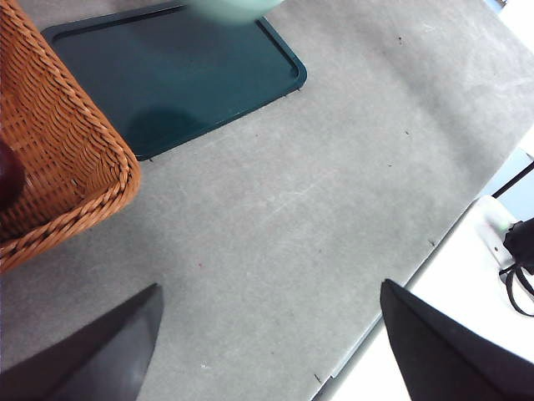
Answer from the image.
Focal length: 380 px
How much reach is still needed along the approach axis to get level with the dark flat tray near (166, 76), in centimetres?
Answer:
31.7 cm.
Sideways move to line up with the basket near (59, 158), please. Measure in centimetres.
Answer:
Left by 17.6 cm.
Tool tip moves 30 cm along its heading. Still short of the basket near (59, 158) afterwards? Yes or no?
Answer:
No.
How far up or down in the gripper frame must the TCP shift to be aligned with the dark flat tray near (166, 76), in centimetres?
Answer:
Up by 5.4 cm.
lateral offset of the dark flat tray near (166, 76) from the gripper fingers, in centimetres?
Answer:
Left by 11.4 cm.
